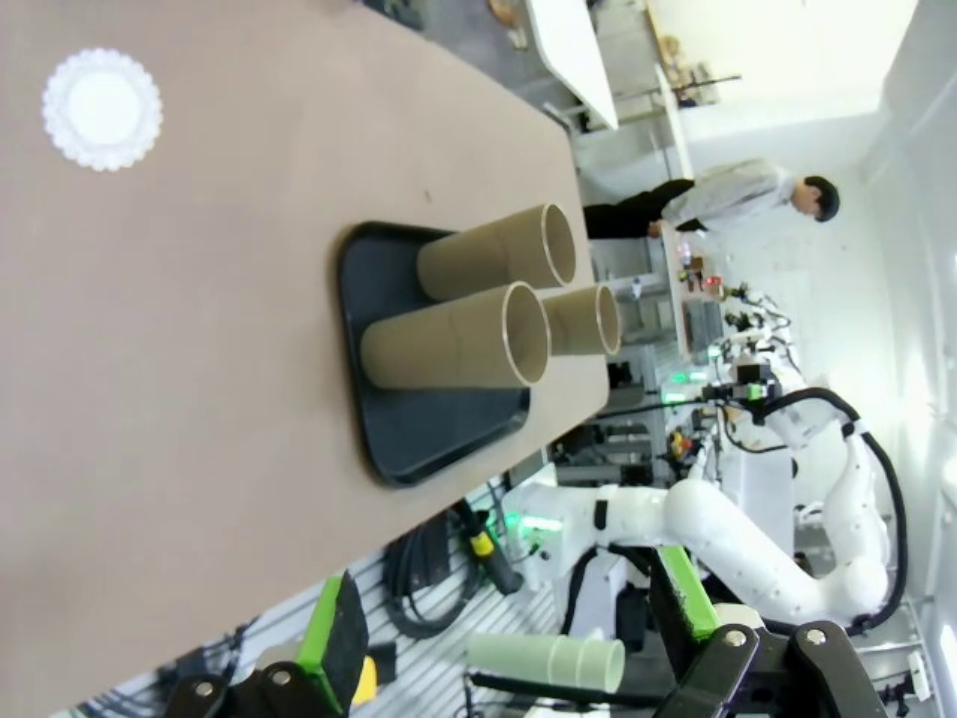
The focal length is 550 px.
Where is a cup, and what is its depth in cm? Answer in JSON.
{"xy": [527, 246], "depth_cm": 50.5}
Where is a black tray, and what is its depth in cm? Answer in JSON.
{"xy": [416, 433], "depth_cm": 55.9}
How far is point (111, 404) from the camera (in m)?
0.292
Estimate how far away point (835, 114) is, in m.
2.890
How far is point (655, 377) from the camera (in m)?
2.309
